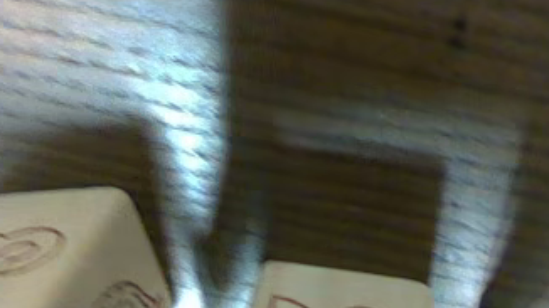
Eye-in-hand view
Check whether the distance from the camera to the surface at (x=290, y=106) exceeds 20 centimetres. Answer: nope
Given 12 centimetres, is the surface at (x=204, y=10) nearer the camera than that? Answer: yep
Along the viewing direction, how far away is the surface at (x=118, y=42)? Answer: In this image, the depth of the surface at (x=118, y=42) is roughly 7.9 centimetres.
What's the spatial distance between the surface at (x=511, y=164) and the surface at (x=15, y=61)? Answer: The actual distance between the surface at (x=511, y=164) and the surface at (x=15, y=61) is close to 7.4 centimetres.
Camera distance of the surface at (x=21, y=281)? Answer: Looking through the camera, the surface at (x=21, y=281) is about 7.5 centimetres away.
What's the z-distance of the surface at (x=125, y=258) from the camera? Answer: The surface at (x=125, y=258) lies at roughly 8.8 centimetres from the camera.
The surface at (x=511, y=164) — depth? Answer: The camera sees the surface at (x=511, y=164) at a depth of 7.7 centimetres.
